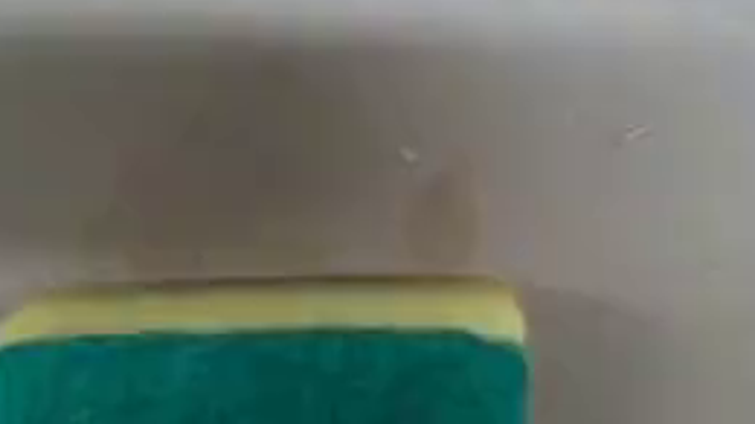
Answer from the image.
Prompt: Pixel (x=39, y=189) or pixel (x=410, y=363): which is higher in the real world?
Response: pixel (x=410, y=363)

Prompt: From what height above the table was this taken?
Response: about 156 millimetres

